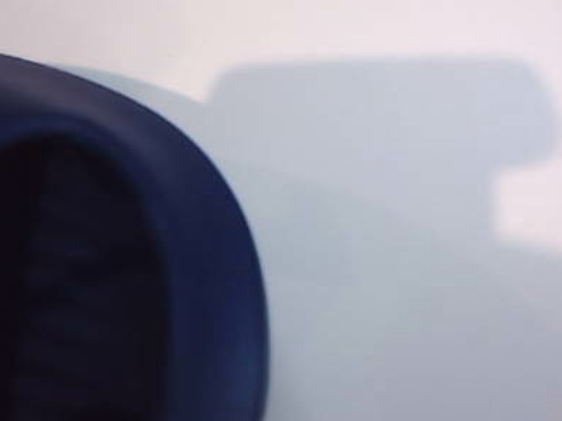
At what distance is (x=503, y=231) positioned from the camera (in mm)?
145

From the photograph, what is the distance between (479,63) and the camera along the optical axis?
152 mm

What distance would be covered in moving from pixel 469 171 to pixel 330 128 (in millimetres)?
34

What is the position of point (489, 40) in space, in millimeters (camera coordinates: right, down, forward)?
(48, -39, 152)

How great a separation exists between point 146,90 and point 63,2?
41mm

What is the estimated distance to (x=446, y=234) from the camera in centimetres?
14.9

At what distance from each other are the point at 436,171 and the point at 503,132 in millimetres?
17

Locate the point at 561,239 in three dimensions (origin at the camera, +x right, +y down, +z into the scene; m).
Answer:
(0.060, 0.006, 0.142)

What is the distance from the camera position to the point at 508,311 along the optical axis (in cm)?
14.3

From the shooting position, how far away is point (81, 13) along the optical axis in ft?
0.607

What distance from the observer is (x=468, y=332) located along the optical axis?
0.144m

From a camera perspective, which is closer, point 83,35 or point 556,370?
point 556,370

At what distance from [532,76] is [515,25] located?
0.013 meters

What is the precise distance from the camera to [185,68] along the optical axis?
0.567 ft

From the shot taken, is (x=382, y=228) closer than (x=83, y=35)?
Yes

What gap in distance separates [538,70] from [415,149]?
1.26 inches

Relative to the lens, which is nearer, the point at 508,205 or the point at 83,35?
the point at 508,205

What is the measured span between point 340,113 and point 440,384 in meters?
0.066

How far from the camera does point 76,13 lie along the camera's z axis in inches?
7.30

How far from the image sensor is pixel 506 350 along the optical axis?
142 mm

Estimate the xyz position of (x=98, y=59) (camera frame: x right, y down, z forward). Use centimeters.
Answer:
(-5.2, -4.3, 18.1)
